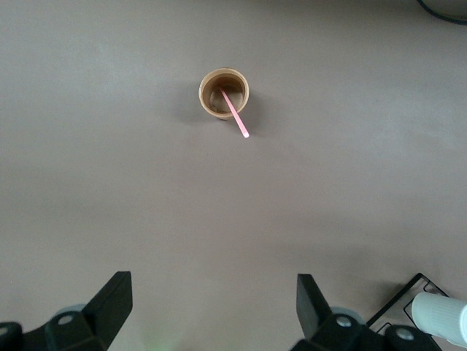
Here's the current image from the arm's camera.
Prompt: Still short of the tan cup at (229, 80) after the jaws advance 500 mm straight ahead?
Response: no

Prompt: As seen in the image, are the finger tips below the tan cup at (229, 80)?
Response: yes

